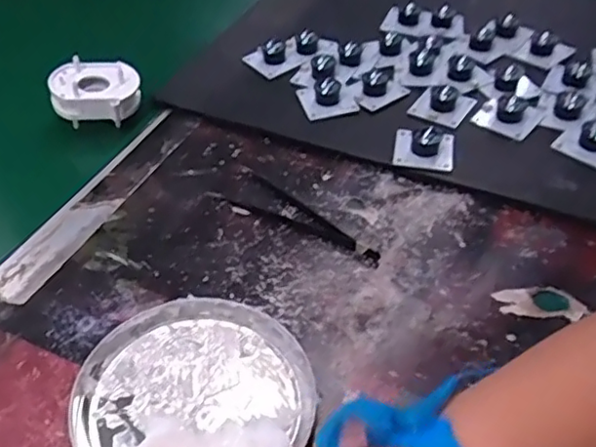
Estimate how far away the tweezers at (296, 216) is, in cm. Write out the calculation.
Edges: (212, 189), (376, 265)
Physical span across the view ≈ 12.7 cm
Span in the image = sqrt((376 - 212)^2 + (265 - 189)^2) = 181 px
Focal length ≈ 620 px
Depth = focal length * physical span / span in the image = 620 * 12.7 / 181 = 43.5 cm
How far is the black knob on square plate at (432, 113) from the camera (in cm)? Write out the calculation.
Edges: (420, 95), (464, 119)
Physical span across the view ≈ 4.0 cm
Span in the image = sqrt((464 - 420)^2 + (119 - 95)^2) = 50 px
Depth = focal length * physical span / span in the image = 620 * 4.0 / 50 = 49.6 cm
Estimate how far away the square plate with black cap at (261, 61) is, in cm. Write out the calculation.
Edges: (243, 62), (294, 38)
Physical span across the view ≈ 5.1 cm
Span in the image = sqrt((294 - 243)^2 + (62 - 38)^2) = 56 px
Depth = focal length * physical span / span in the image = 620 * 5.1 / 56 = 56.5 cm
